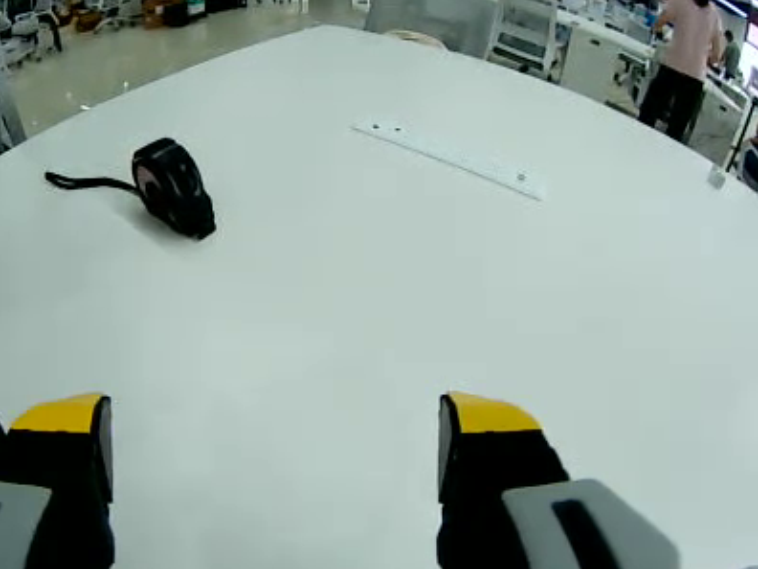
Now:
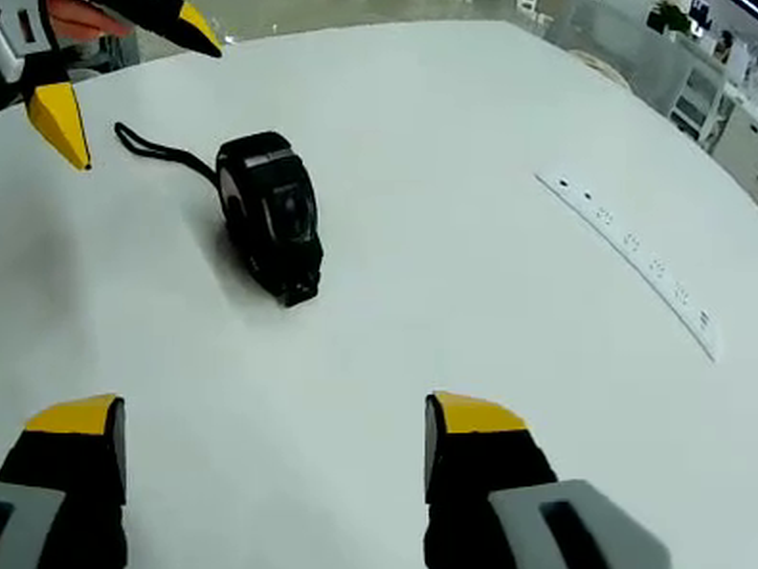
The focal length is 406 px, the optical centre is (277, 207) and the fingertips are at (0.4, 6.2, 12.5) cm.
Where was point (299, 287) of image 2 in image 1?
[203, 225]
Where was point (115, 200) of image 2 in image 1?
[65, 219]
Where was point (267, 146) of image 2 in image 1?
[162, 145]
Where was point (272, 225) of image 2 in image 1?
[177, 187]
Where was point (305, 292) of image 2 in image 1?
[208, 227]
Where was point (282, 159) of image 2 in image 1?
[173, 149]
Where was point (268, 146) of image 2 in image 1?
[163, 144]
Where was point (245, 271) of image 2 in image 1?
[167, 227]
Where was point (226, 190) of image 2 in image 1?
[144, 180]
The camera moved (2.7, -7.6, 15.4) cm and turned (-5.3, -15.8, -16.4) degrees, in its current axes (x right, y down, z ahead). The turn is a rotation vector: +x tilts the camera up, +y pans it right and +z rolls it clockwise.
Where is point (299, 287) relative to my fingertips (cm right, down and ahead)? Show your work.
In image 1: (203, 225)
Lens distortion: small
With the camera's turn undone = (203, 225) rotated by (5.3, 15.8, 16.4) degrees = (318, 182)
Shift in y = 182 - 287 = -105 px
Pixels from centre = 182 - 207 = -25 px
Depth = (focal length * move down - pixels from centre * move ahead) / shift = (406 * (-7.6) - (-25) * 15.4) / (-105) = (-3085.6 - (-385)) / (-105) = -2700.6 / (-105) = 25.7 cm
Right of the camera = (x - centre x) * depth / focal length = (299 - 277) * 25.7 / 406 = 1.4 cm
Down from the camera = (y - centre y) * depth / focal length = (287 - 207) * 25.7 / 406 = 5.1 cm
Offset = (right, down, depth) - fingertips = (1.4, 5.1, 25.7) - (0.4, 6.2, 12.5) = (1.0, -1.1, 13.2) cm
Would closing now pinch that exact spot? no
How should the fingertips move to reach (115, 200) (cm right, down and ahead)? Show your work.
In image 1: (65, 219)
Lens distortion: too large to triangulate
Depth by eye: about 33.6 cm
Right of the camera: about -14.1 cm
Down from the camera: about -0.6 cm
Offset = (right, down, depth) - fingertips = (-14.1, -0.6, 33.6) - (0.4, 6.2, 12.5) = (-14.5, -6.8, 21.1) cm
Would closing now pinch that exact spot? no
